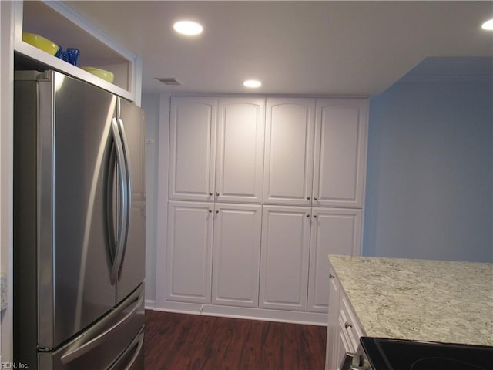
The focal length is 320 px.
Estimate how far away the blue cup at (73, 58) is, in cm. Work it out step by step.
Edge pixels: (73, 48), (73, 65)
True size ≈ 8.0 cm
Size in the image = 65 - 48 = 17 px
Depth = focal length × true size / size in the image = 320 × 8.0 / 17 = 150.6 cm
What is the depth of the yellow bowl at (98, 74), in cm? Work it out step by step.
Edge pixels: (82, 67), (113, 81)
True size ≈ 17.6 cm
Size in the image = √((113 - 82)² + (81 - 67)²) = 34 px
Depth = focal length × true size / size in the image = 320 × 17.6 / 34 = 165.6 cm
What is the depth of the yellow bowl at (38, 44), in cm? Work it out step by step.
Edge pixels: (22, 34), (58, 51)
True size ≈ 15.5 cm
Size in the image = √((58 - 22)² + (51 - 34)²) = 40 px
Depth = focal length × true size / size in the image = 320 × 15.5 / 40 = 124.0 cm
